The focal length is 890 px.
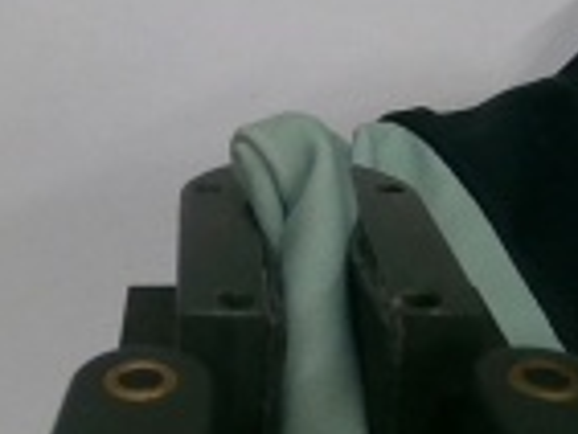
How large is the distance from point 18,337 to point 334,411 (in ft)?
0.366

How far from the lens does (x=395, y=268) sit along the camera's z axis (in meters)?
0.087

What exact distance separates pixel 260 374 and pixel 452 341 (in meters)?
0.018

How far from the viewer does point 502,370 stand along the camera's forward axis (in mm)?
76

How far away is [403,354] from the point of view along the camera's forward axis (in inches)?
3.14

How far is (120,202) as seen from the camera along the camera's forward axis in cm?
19.8

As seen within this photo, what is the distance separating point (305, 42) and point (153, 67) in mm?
40

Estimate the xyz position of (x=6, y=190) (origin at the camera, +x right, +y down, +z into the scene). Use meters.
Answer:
(-0.063, -0.006, 0.194)

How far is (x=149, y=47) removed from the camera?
0.218 m

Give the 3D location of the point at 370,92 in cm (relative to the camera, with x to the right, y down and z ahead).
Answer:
(2.0, -3.1, 22.3)

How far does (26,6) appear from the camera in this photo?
217mm

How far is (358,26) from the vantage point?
23.2cm

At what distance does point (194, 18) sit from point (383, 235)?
145mm

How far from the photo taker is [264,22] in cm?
22.8

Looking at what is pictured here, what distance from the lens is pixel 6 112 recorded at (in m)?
0.203

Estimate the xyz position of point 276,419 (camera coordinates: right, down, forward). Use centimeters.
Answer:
(-0.1, 2.0, 8.8)
